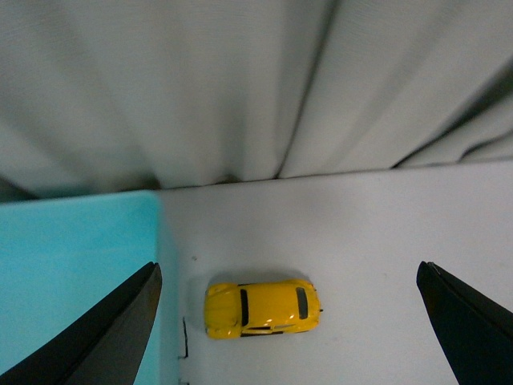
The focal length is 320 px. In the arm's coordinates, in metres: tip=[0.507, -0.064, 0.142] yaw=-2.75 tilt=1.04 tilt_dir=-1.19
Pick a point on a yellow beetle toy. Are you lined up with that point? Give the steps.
Yellow beetle toy: at (261, 308)
Going straight down, the gripper lands at: (256, 334)
Error right in the picture ~ 0.004 m
Error up in the picture ~ 0.019 m
Picture right, in the arm's axes = (cos(yaw), sin(yaw)) = (cos(-2.75), sin(-2.75)) = (-0.924, -0.382)
Picture up, in the arm's axes = (-sin(yaw), cos(yaw)) = (0.382, -0.924)
Move = error right * picture right + error up * picture up = 0.004 * (-0.924, -0.382) + 0.019 * (0.382, -0.924) = (0.004, -0.019) m
New position = tip + move = (0.507, -0.064) + (0.004, -0.019) = (0.511, -0.083) m
Distance to move = sqrt(0.004**2 + (-0.019)**2) = 0.019 m
Lined up (within 0.02 m)? 0.019 < 0.02, so yes
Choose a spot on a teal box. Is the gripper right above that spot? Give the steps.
Teal box: at (72, 264)
Going straight down, the gripper lands at: (256, 334)
Error right in the picture ~ -0.175 m
Error up in the picture ~ 0.061 m
Picture right, in the arm's axes = (cos(yaw), sin(yaw)) = (cos(-2.75), sin(-2.75)) = (-0.924, -0.382)
Picture up, in the arm's axes = (-sin(yaw), cos(yaw)) = (0.382, -0.924)
Move = error right * picture right + error up * picture up = -0.175 * (-0.924, -0.382) + 0.061 * (0.382, -0.924) = (0.185, 0.010) m
New position = tip + move = (0.507, -0.064) + (0.185, 0.010) = (0.692, -0.054) m
Distance to move = sqrt(0.185**2 + 0.010**2) = 0.185 m
Lined up (within 0.02 m)? 0.185 >= 0.02, so no
